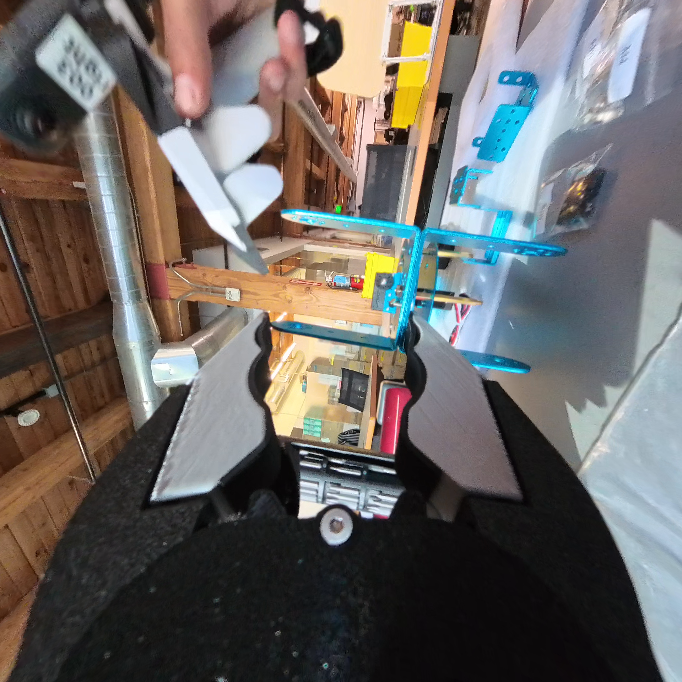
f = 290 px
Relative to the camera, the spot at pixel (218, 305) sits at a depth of 14 ft.
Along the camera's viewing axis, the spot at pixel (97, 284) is 9 ft out.
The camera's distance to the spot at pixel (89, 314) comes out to 8 ft.
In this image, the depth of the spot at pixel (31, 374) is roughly 8 ft.
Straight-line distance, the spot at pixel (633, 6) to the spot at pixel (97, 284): 12 ft.
